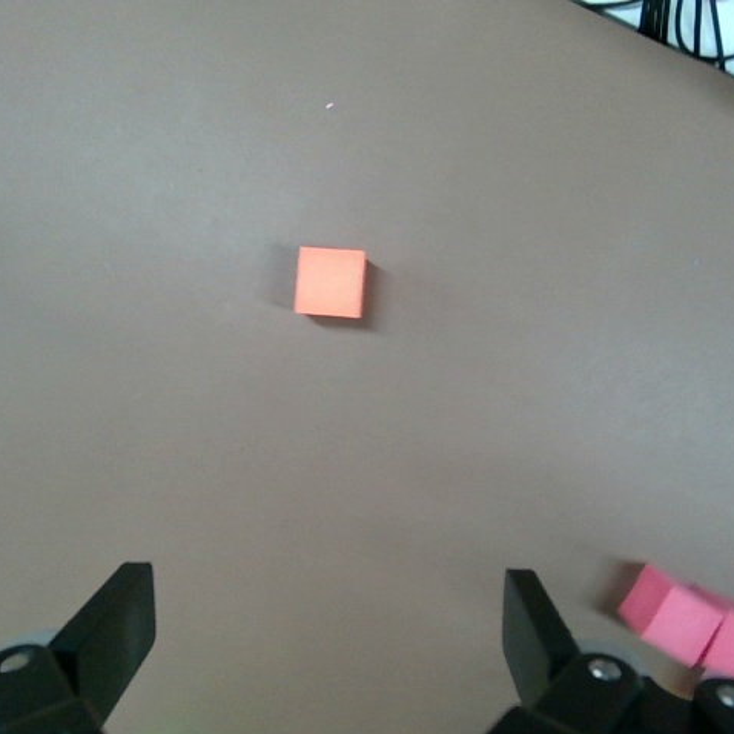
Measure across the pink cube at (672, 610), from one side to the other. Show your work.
Actual size ≈ 6.3 cm
Opposite edges: (653, 644), (687, 587)
Apparent size = √((687 − 653)² + (644 − 587)²) = 66 px
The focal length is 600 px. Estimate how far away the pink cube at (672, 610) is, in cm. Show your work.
Depth = focal length × actual size / apparent size = 600 × 6.3 / 66 = 57.3 cm
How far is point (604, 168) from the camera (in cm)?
59.8
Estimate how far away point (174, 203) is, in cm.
61.2
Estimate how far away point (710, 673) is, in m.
0.625
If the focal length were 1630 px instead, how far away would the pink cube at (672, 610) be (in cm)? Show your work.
Depth = focal length × actual size / apparent size = 1630 × 6.3 / 66 = 155.6 cm
